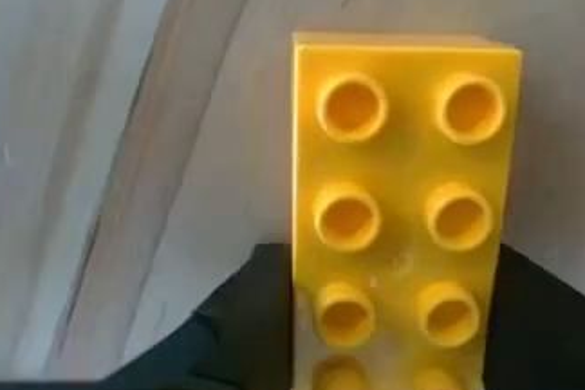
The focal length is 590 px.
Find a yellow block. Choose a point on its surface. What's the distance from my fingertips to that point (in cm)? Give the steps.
Where the fingertips would meet: pixel (384, 272), depth ~ 11.0 cm
Yellow block: pixel (405, 98), depth ~ 8.1 cm
Ahead = object depth - fingertip depth = 8.1 - 11.0 = -2.9 cm
Right of the fingertips ~ 0.0 cm
Down from the fingertips ~ -2.9 cm
Straight-line distance = sqrt(ahead**2 + right**2 + down**2) = sqrt((-2.9)**2 + 0.0**2 + (-2.9)**2) = 4.1 cm
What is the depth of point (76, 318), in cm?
10.9
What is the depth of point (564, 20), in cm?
9.8
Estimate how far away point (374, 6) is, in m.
0.095
